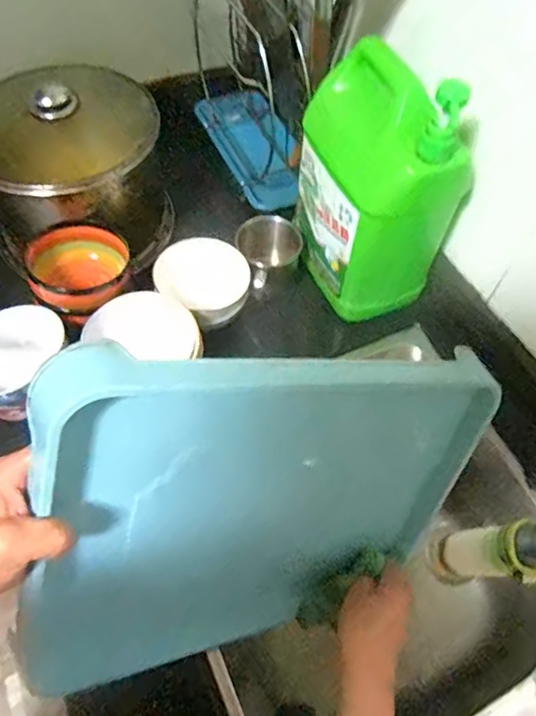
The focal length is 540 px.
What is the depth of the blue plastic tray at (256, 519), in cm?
45.5
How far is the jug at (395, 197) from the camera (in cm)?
61.2
